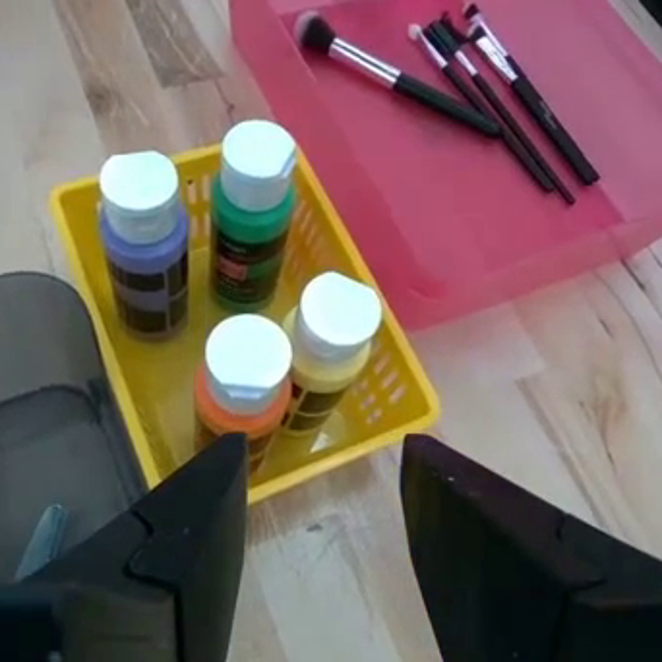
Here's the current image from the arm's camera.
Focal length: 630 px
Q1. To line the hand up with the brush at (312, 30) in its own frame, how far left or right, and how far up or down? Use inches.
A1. 0.6 inches to the right, then 4.1 inches up.

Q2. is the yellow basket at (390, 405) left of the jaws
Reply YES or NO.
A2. NO.

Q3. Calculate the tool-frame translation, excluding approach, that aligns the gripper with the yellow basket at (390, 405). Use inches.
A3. 1.6 inches to the right, then 2.4 inches down.

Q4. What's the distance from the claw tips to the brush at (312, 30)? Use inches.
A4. 13.7 inches.

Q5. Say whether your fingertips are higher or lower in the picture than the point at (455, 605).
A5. Higher.

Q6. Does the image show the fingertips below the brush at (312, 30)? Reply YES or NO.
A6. YES.

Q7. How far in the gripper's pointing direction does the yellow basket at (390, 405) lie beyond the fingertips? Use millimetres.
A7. 147 millimetres.

